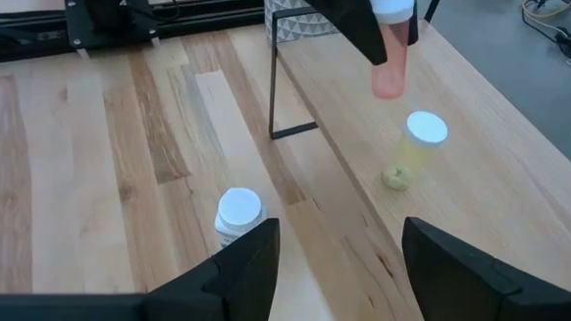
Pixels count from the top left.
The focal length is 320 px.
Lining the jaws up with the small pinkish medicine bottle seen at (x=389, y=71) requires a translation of 3.6 cm right and 4.9 cm up.
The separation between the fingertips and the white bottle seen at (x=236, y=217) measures 20.0 cm.
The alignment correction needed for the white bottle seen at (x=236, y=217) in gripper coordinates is 8.4 cm left and 7.8 cm down.
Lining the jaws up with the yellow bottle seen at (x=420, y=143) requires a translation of 5.5 cm right and 0.5 cm up.
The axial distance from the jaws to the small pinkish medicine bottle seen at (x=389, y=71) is 12.2 cm.
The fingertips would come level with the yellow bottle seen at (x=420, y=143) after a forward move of 10.4 cm.
